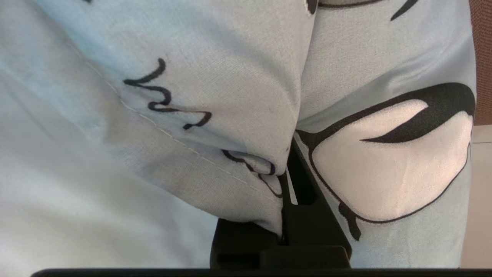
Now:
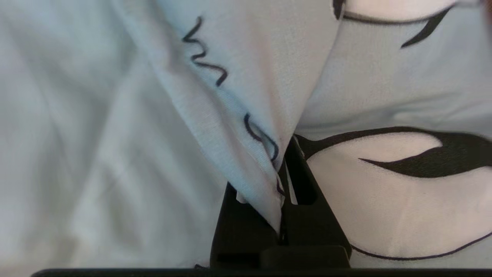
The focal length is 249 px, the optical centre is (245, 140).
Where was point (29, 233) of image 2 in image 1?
out of view
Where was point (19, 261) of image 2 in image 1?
out of view
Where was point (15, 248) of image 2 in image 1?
out of view
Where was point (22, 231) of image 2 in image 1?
out of view
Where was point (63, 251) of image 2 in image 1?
out of view
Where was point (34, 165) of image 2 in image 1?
out of view
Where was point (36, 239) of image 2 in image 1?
out of view
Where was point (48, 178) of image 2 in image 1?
out of view
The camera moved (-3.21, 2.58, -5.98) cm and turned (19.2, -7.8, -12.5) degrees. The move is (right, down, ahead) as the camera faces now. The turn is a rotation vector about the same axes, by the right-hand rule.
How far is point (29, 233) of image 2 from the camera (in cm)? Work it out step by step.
Same point in image 1: out of view, so can't triangulate
Depth: about 12.4 cm
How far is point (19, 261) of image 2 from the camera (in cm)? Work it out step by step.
Same point in image 1: out of view, so can't triangulate
Depth: about 12.0 cm
